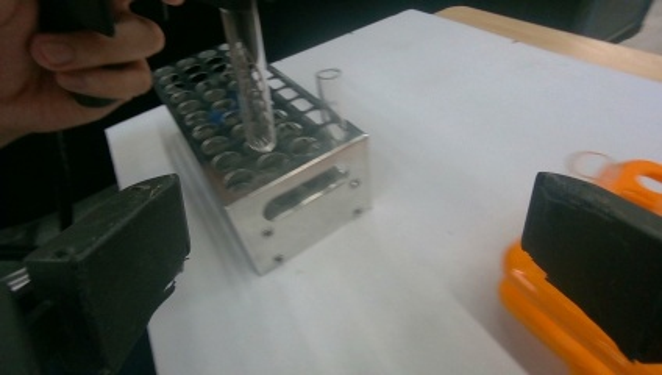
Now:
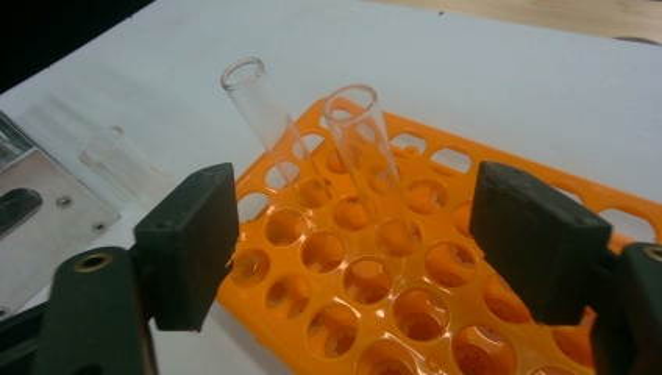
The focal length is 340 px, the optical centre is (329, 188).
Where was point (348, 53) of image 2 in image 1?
[593, 117]
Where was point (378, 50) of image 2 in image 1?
[630, 122]
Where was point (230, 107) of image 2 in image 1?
[468, 137]
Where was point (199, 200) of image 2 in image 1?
on the gripper
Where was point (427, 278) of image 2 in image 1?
out of view
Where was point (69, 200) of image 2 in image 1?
[358, 184]
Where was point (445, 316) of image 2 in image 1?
out of view
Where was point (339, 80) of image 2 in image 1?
[587, 141]
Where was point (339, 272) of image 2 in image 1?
out of view
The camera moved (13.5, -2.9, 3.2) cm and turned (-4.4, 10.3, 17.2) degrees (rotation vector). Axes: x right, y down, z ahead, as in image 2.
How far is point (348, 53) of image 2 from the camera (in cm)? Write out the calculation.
Same point in image 1: (593, 117)
Lens distortion: small
Without the rotation = (593, 117) rotated by (4.4, -10.3, -17.2) degrees = (480, 38)
Disparity in x = 480 - 348 = 132 px
Pixels from centre = 480 - 329 = 151 px
Depth = (focal length × move right - pixels from centre × move ahead) / disparity = (340 × 13.5 - 151 × 3.2) / 132 = (4590 - 483.2) / 132 = 4106.8 / 132 = 31.1 cm
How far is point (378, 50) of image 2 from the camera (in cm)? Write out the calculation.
Same point in image 1: (630, 122)
Lens distortion: small
Without the rotation = (630, 122) rotated by (4.4, -10.3, -17.2) degrees = (510, 35)
Disparity in x = 510 - 378 = 132 px
Pixels from centre = 510 - 329 = 181 px
Depth = (focal length × move right - pixels from centre × move ahead) / disparity = (340 × 13.5 - 181 × 3.2) / 132 = (4590 - 579.2) / 132 = 4010.8 / 132 = 30.4 cm
